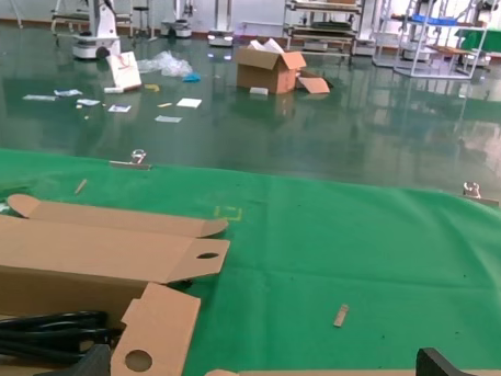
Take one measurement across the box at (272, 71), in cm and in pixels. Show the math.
Physical size ≈ 54.1 cm
Edges: (238, 69), (295, 73)
Size in the image = √((295 − 238)² + (73 − 69)²) = 57 px
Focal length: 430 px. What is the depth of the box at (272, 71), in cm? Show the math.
Distance = focal length × physical size ÷ size in the image = 430 × 54.1 ÷ 57 = 408.1 cm
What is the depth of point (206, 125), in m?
3.276
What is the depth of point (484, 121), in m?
3.739
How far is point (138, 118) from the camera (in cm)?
331.9
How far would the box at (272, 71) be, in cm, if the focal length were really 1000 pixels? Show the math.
Distance = focal length × physical size ÷ size in the image = 1000 × 54.1 ÷ 57 = 949.1 cm
